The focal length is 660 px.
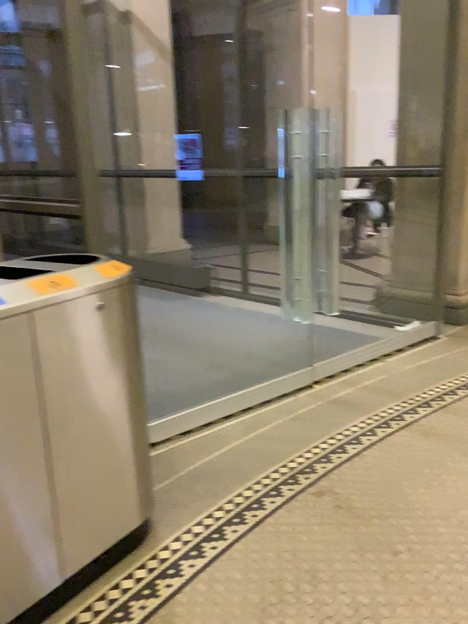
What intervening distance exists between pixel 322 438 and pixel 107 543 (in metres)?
1.27

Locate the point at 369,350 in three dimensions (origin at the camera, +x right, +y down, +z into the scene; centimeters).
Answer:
(88, 25, 434)

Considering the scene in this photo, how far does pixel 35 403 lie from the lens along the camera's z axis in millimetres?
1863

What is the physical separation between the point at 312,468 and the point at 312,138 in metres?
1.87

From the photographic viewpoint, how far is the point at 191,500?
2.61 meters

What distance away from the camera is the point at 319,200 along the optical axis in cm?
379

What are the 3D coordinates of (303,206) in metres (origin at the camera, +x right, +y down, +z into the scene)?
(0.39, -0.59, 3.77)

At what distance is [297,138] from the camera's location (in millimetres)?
3719

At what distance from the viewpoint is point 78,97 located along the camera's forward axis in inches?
103

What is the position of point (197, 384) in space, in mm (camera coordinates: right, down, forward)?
(-213, 426, 3865)

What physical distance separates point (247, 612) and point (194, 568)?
0.92ft

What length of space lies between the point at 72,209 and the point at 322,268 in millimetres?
1725

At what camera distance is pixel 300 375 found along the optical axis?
3845 mm

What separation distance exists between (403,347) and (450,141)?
160cm

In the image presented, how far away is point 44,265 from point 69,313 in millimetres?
222

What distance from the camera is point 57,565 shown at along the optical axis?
6.60 ft

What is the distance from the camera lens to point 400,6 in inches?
193

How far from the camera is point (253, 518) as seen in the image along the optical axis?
2468 mm

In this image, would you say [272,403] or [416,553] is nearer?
[416,553]
